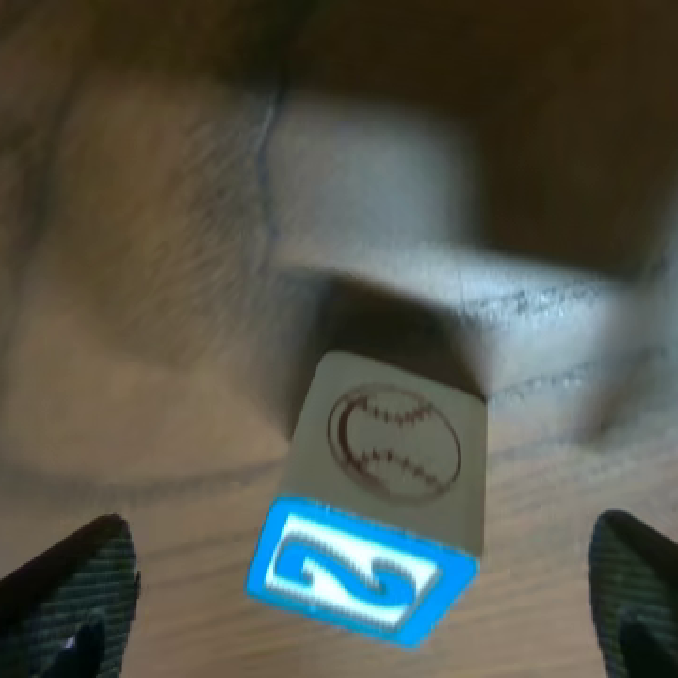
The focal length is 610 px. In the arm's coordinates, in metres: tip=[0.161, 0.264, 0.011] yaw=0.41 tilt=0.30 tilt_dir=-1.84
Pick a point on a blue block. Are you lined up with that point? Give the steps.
Blue block: at (345, 571)
Where the gripper would land: (352, 560)
Error right in the picture ≈ -0.001 m
Error up in the picture ≈ 0.006 m
Picture right, in the arm's axes = (cos(yaw), sin(yaw)) = (cos(0.41), sin(0.41)) = (0.917, 0.399)
Picture up, in the arm's axes = (-sin(yaw), cos(yaw)) = (-0.399, 0.917)
Move = error right · picture right + error up · picture up = -0.001 · (0.917, 0.399) + 0.006 · (-0.399, 0.917) = (-0.003, 0.005) m
Target = tip + move = (0.161, 0.264) + (-0.003, 0.005) = (0.158, 0.269) m
Length of the move = √((-0.003)² + 0.005²) = 0.006 m
Lined up (within 0.02 m)? 0.006 < 0.02, so yes
